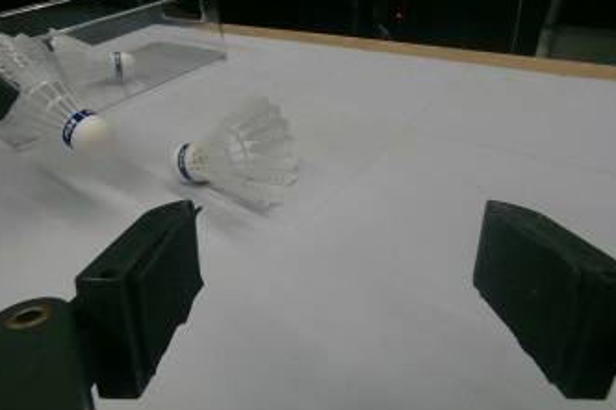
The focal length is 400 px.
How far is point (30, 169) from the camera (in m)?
0.303
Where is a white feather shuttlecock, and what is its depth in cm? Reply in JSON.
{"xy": [91, 64], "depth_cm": 34.8}
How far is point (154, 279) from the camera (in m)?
0.074
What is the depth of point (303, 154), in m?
0.282
